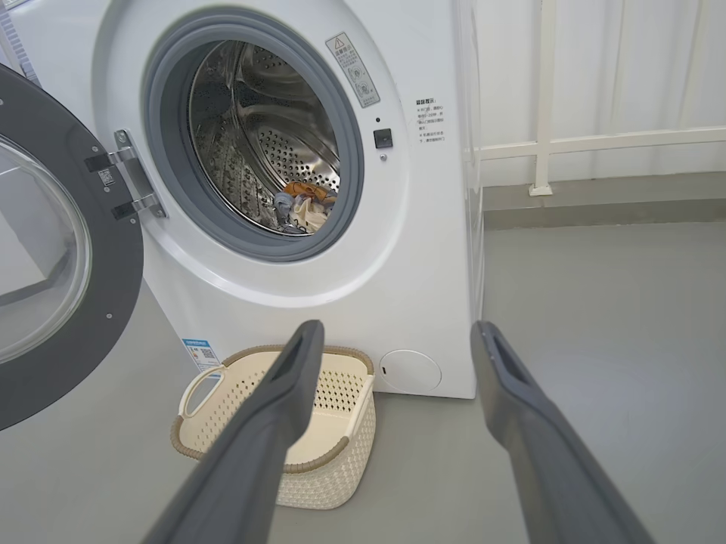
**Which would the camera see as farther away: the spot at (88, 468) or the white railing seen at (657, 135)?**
the white railing seen at (657, 135)

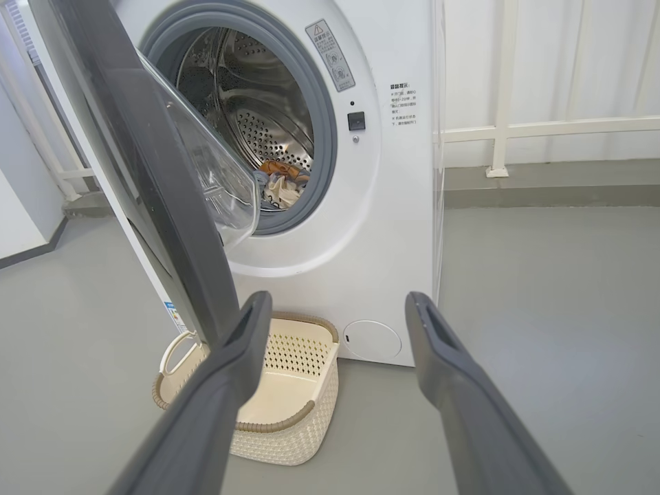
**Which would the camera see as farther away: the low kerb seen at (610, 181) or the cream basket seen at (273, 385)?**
the low kerb

